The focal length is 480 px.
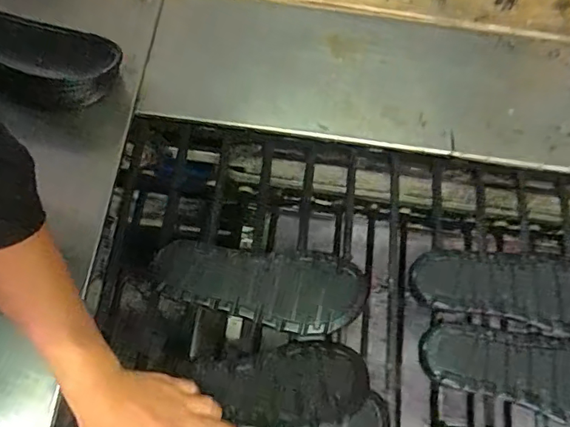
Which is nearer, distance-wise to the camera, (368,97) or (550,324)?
(550,324)

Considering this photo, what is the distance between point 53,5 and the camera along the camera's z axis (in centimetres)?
79.4

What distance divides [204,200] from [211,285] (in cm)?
38.2

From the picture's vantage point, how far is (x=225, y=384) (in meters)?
0.577

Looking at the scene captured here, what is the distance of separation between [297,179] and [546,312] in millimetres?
475

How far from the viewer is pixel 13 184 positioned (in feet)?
1.335

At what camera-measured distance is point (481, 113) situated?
742 millimetres

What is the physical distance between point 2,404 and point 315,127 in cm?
53.5

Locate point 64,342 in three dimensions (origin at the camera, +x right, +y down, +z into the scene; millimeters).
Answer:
(-201, 118, 428)

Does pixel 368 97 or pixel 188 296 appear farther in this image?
pixel 368 97

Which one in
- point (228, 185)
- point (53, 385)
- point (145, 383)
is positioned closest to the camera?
point (145, 383)

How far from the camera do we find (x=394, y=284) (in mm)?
710

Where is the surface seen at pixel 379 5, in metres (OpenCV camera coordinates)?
(0.155, -0.342, 0.797)

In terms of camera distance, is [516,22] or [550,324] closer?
[550,324]

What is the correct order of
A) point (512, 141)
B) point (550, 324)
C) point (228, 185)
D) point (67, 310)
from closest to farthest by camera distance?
point (67, 310)
point (550, 324)
point (512, 141)
point (228, 185)

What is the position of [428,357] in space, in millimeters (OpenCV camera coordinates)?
(185, 187, 632)

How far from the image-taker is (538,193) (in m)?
0.931

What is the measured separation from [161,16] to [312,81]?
0.908 ft

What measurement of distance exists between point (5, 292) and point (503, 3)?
0.834 meters

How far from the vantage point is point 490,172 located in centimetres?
76.6

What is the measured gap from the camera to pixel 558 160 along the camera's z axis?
2.369 feet

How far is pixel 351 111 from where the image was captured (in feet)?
2.392

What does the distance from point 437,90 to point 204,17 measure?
1.265 feet
